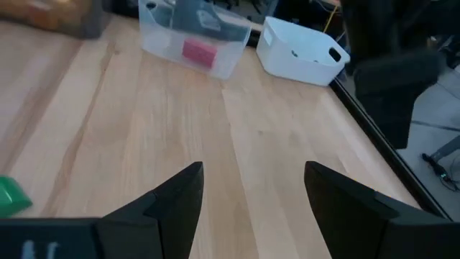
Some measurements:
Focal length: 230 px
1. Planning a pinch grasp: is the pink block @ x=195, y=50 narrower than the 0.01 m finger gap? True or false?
False.
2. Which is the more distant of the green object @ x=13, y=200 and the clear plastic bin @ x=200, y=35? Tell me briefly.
The clear plastic bin is more distant.
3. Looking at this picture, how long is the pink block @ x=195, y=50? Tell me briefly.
0.054 m, roughly.
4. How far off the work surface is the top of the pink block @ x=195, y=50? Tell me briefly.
Its top is 0.047 m up.
